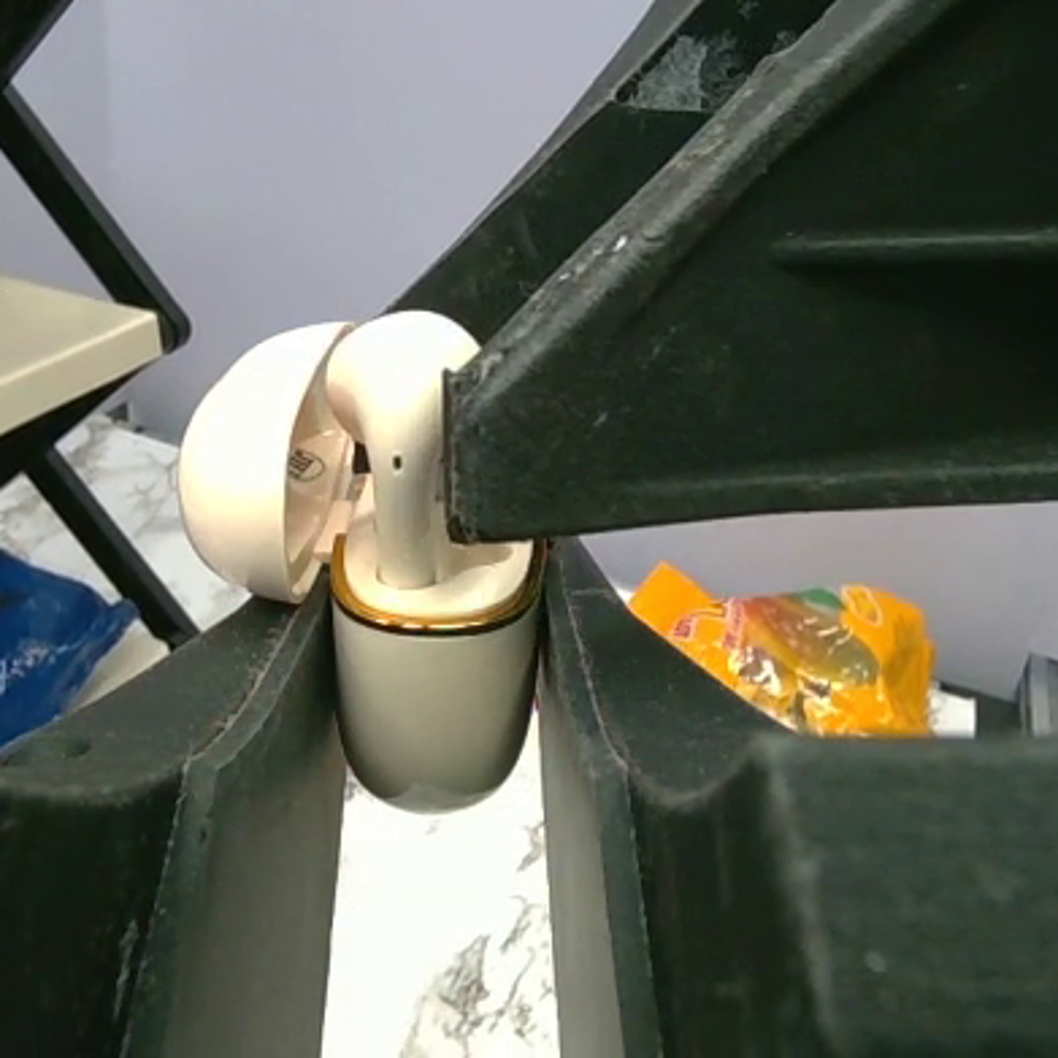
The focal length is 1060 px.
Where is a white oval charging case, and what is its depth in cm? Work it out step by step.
Position in the image: (439, 664)
Edges: (237, 363), (518, 757)
Size in pixels = √((518 - 237)² + (757 - 363)²) = 484 px
Actual size ≈ 5.1 cm
Distance from the camera = focal length · actual size / size in pixels = 1060 · 5.1 / 484 = 11.2 cm
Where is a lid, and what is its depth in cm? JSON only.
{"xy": [263, 464], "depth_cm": 10.2}
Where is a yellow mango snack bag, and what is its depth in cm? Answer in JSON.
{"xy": [837, 664], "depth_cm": 57.4}
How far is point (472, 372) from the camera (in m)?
0.09
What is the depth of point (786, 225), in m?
0.09
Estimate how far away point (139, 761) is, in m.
0.07
